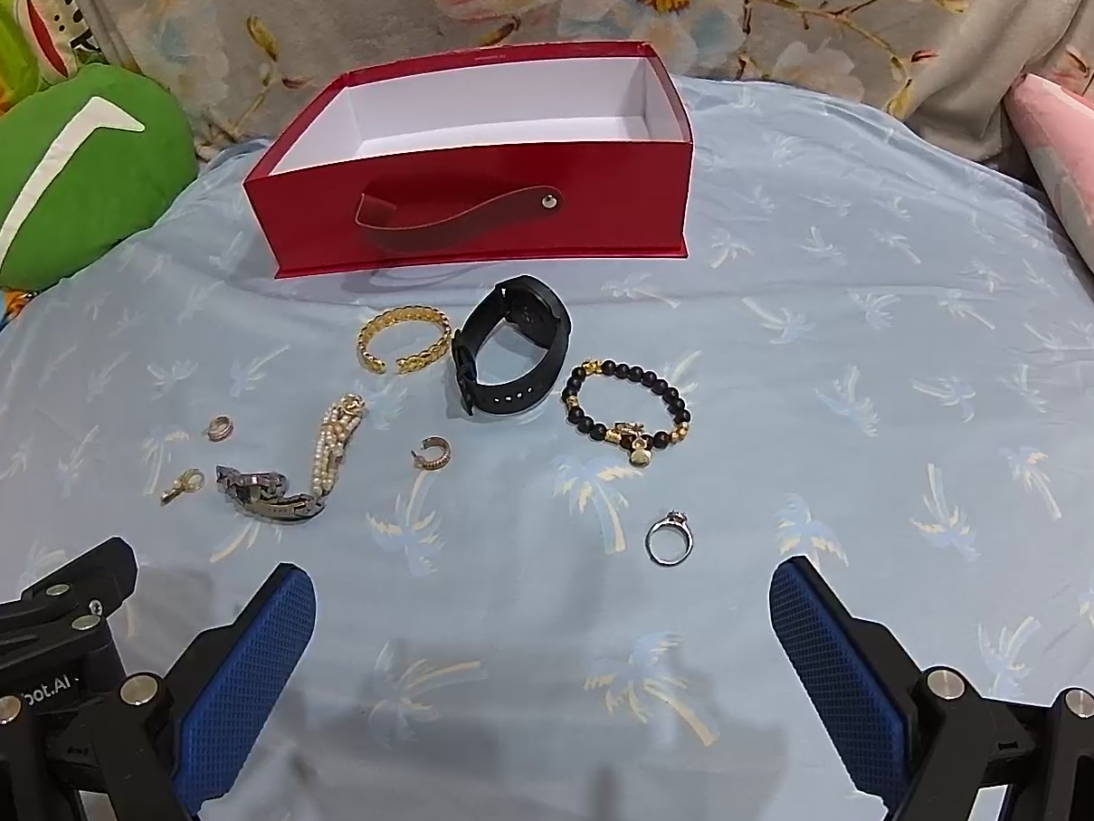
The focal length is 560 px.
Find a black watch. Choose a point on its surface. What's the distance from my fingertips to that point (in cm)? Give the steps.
Where the fingertips would meet: pixel (550, 568), depth ≈ 12.9 cm
Black watch: pixel (524, 300), depth ≈ 31.0 cm
Forward = object depth - fingertip depth = 31.0 - 12.9 = 18.1 cm
Right of the fingertips ≈ -1.3 cm
Down from the fingertips ≈ -9.9 cm
Straight-line distance = sqrt(forward^2 + right^2 + down^2) = sqrt(18.1^2 + (-1.3)^2 + (-9.9)^2) = 20.7 cm
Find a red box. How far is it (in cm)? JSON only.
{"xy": [559, 149], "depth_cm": 33.0}
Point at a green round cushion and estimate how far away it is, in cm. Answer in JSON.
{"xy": [117, 157], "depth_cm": 49.8}
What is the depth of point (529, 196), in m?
0.356
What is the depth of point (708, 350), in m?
0.321
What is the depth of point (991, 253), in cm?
40.7
